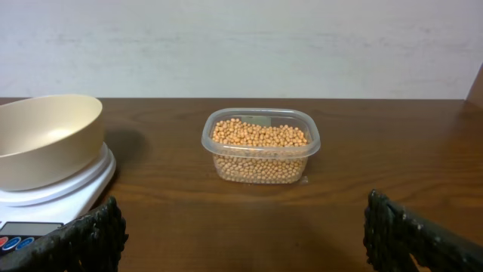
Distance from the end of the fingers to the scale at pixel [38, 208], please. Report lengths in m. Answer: 0.312 m
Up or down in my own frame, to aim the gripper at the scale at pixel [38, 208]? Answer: down
